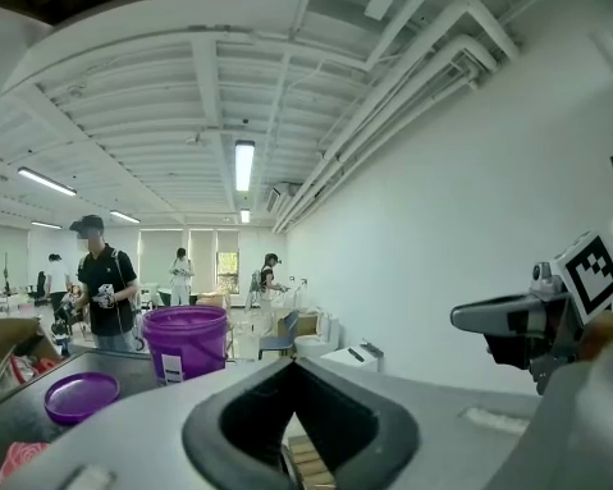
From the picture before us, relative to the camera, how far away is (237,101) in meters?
1.509

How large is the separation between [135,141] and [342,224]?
2859 mm

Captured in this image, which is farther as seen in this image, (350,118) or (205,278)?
(205,278)

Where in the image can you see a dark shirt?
(97, 301)

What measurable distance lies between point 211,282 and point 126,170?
2.975 meters

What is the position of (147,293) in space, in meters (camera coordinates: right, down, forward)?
(-3.882, 1.140, 3.753)

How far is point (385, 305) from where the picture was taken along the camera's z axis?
67.22 inches

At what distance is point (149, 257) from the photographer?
12.272 feet

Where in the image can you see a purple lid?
(82,395)

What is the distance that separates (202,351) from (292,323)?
2.071 meters

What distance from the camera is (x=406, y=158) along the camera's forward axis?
1.526m

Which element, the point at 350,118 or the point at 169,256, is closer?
the point at 350,118

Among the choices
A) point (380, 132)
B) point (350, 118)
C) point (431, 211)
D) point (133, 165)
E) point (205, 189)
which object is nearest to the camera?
point (431, 211)

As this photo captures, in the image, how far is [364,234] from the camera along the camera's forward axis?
2134 millimetres

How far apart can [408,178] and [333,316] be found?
1851 mm

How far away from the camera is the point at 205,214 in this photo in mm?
4169

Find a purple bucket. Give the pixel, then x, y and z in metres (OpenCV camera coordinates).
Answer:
(184, 343), at (-0.184, 0.148, 0.237)

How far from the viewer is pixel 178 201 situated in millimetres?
3765

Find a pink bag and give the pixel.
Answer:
[22, 457]

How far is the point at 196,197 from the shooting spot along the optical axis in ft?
12.024

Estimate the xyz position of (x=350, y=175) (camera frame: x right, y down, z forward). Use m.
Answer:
(0.566, -0.896, 2.441)
